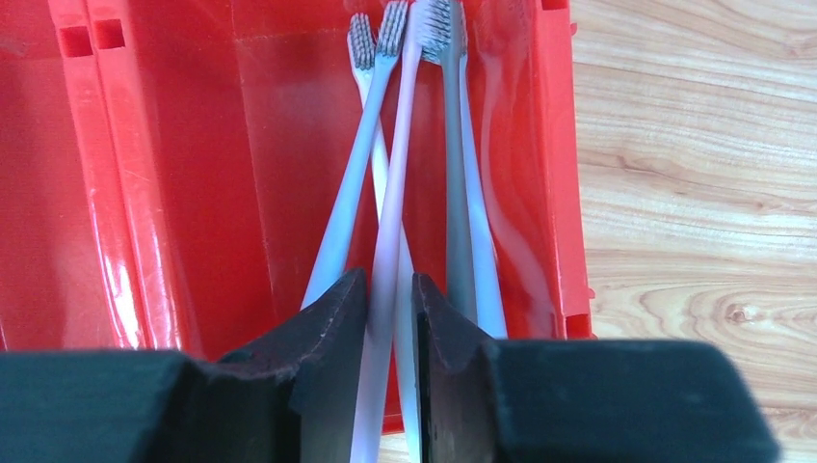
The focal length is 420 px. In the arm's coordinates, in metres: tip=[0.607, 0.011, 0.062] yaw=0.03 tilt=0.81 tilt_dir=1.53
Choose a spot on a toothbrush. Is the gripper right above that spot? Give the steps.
Toothbrush: pixel (332, 253)
Going straight down, the gripper lands at: (387, 279)
Offset right in the image ≈ -0.019 m
Offset up in the image ≈ 0.011 m
Image right, in the arm's axes = (cos(yaw), sin(yaw)) = (cos(0.03), sin(0.03)) = (1.000, 0.030)
Image up, in the arm's axes = (-sin(yaw), cos(yaw)) = (-0.030, 1.000)
Move = offset right * image right + offset up * image up = -0.019 * (1.000, 0.030) + 0.011 * (-0.030, 1.000) = (-0.019, 0.010) m
New position = tip + move = (0.607, 0.011) + (-0.019, 0.010) = (0.588, 0.021) m
Length of the move = sqrt((-0.019)^2 + 0.010^2) = 0.021 m
Lined up (within 0.02 m)? 0.021 >= 0.02, so no
